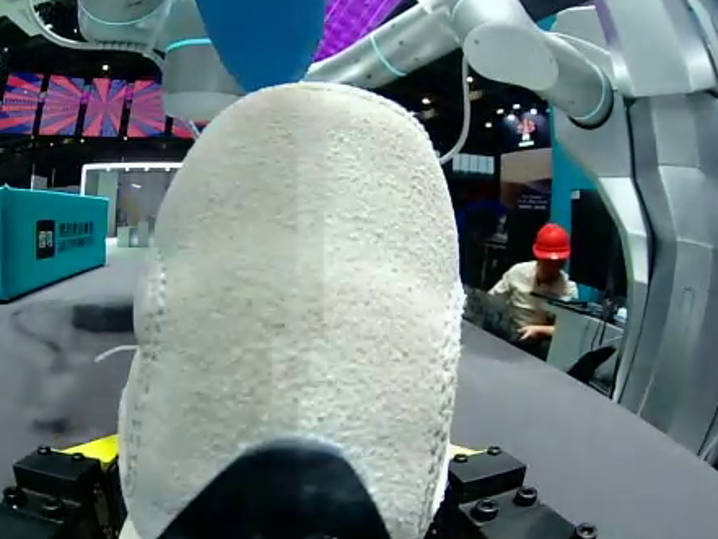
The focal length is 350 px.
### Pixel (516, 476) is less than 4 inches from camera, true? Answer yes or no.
yes

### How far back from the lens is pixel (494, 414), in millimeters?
207 millimeters

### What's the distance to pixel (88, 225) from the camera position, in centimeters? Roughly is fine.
47 centimeters

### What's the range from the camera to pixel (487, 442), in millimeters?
171 millimeters

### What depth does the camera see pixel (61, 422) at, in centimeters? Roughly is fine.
11 centimeters

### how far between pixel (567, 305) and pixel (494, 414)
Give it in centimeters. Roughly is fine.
109 centimeters

